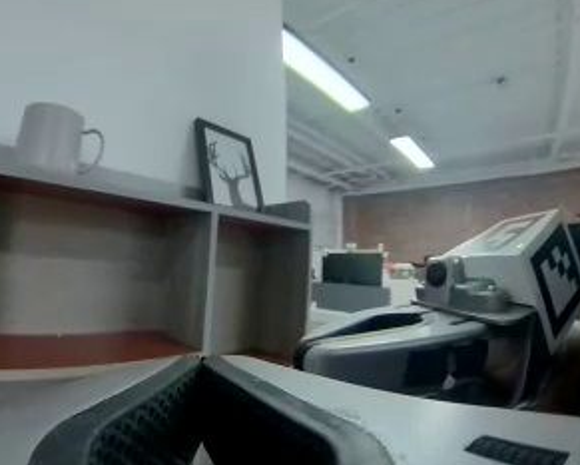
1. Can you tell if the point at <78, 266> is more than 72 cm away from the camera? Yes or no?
no
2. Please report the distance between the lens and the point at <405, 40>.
219.8 cm
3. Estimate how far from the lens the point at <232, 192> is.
56.5 cm
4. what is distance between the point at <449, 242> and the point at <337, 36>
372.7 cm
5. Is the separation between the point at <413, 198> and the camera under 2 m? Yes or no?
no
